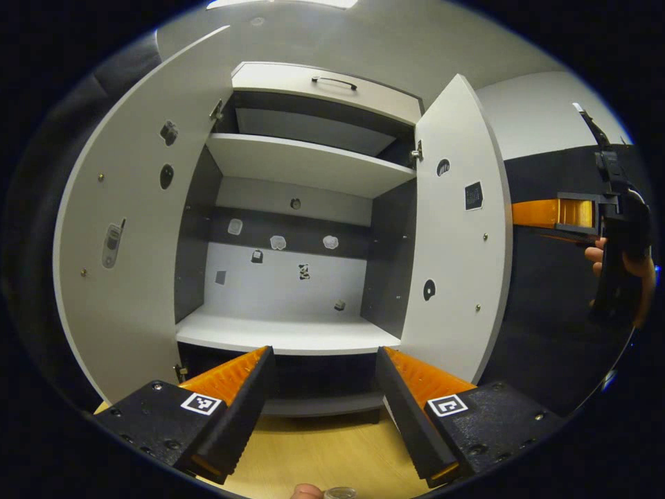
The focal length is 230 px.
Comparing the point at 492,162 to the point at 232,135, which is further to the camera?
the point at 232,135

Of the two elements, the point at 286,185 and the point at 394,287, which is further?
the point at 286,185

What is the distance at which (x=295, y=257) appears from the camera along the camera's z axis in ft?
2.033

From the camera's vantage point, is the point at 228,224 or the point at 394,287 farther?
the point at 228,224

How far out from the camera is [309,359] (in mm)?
594

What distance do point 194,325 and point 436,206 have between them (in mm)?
548

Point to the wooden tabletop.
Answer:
[330, 450]

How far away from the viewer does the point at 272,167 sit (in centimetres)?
51.4

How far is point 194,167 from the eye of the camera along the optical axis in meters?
0.321

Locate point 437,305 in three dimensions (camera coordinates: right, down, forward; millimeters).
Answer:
(178, 106, 334)

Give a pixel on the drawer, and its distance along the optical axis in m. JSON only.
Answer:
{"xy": [330, 86], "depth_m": 0.397}

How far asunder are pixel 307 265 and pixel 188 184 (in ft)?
1.324

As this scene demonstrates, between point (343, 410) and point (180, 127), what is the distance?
670mm

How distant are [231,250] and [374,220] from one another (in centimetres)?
43.4

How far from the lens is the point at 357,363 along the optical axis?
0.588 m

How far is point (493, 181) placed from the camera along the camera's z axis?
0.247 m

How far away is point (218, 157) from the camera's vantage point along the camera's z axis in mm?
452

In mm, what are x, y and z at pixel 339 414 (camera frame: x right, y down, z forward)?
(18, 407, 355)

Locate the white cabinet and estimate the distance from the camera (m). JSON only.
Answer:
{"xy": [303, 167], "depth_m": 0.506}

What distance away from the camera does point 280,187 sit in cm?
62.0
